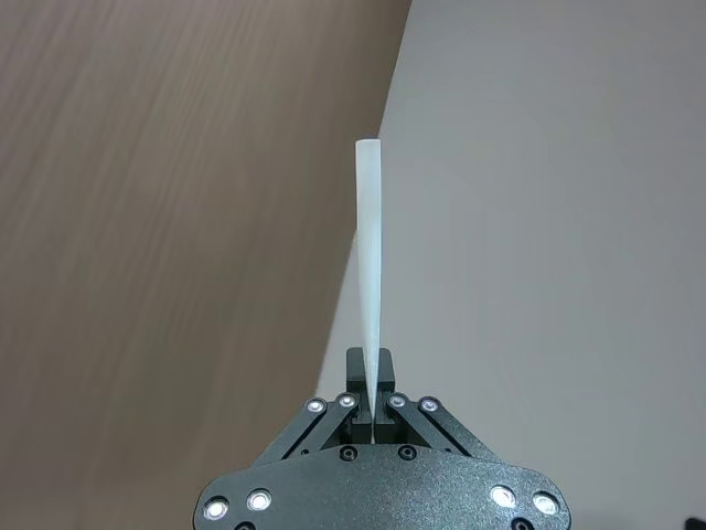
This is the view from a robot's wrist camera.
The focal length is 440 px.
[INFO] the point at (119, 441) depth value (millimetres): 378
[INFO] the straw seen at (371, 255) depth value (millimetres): 158
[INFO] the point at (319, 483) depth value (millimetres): 118
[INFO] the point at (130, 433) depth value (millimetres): 388
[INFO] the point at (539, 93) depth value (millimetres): 606
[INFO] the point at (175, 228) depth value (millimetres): 392
